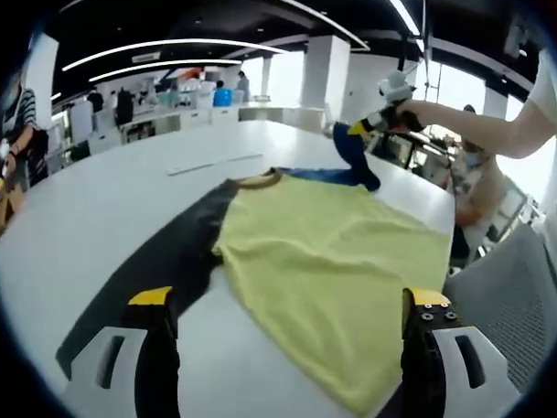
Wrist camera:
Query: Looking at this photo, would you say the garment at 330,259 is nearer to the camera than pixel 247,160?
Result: yes
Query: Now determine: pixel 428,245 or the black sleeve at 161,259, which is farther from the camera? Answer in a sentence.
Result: In terms of distance to the camera, between pixel 428,245 and the black sleeve at 161,259 the larger belongs to pixel 428,245.
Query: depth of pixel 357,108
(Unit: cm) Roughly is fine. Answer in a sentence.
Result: From the viewpoint of this photo, pixel 357,108 is 388cm away.
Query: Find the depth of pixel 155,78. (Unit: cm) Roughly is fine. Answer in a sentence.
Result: Along the camera's viewing axis, pixel 155,78 is 407cm out.
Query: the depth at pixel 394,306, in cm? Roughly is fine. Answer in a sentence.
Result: Measured from the camera, pixel 394,306 is 19cm away.
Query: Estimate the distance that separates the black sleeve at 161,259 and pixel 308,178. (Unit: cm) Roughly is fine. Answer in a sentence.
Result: The direct distance between the black sleeve at 161,259 and pixel 308,178 works out to 35cm.
